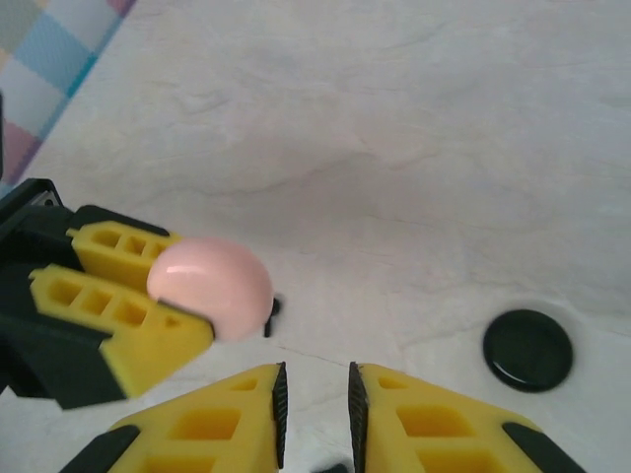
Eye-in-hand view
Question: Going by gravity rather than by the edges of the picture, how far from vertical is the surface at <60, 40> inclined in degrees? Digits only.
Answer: 0

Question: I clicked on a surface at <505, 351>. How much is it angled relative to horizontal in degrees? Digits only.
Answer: 5

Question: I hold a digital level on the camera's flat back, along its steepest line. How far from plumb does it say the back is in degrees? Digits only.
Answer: 58

